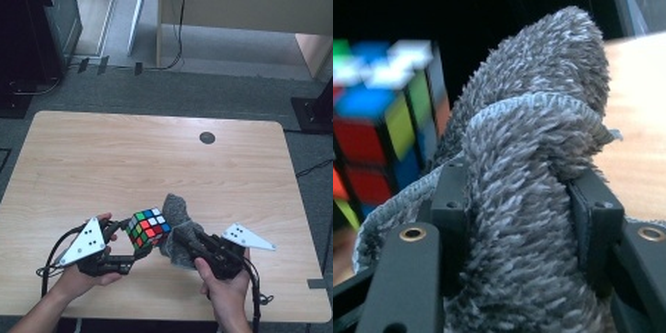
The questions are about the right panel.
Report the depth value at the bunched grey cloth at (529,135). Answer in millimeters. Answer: 80 millimeters
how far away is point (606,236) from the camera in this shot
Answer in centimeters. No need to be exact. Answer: 7 centimeters
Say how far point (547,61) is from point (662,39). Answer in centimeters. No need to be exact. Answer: 46 centimeters
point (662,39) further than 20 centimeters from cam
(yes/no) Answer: Yes
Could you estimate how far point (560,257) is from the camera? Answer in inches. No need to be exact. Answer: 3 inches
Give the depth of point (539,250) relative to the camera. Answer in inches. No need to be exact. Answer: 3 inches
